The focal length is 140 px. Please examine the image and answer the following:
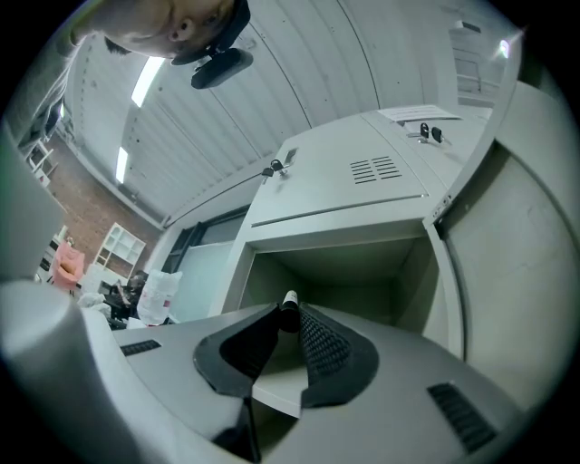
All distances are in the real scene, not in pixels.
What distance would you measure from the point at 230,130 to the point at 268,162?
604 millimetres

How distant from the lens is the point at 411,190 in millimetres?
128

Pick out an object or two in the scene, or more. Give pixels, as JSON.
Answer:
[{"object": "locker door", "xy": [535, 226]}]

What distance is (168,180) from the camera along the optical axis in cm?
200.7

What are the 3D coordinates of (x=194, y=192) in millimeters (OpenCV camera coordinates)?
(-1846, -808, 2251)

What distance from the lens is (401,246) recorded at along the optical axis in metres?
0.194

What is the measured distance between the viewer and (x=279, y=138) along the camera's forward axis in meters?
1.369

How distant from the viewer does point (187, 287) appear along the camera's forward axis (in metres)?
1.621

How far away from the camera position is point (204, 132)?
1309 mm

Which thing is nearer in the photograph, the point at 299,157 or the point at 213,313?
the point at 213,313

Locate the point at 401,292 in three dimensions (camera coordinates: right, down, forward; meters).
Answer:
(0.264, 0.137, 0.258)

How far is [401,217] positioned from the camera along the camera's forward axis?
121 millimetres

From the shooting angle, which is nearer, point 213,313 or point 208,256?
point 213,313

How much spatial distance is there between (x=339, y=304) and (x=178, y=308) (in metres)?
2.193

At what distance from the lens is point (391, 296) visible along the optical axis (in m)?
0.352

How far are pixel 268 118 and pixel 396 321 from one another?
1796 millimetres

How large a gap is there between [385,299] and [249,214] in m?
0.491

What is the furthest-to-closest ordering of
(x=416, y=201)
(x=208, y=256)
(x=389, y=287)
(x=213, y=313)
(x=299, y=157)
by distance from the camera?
(x=208, y=256) → (x=389, y=287) → (x=299, y=157) → (x=213, y=313) → (x=416, y=201)
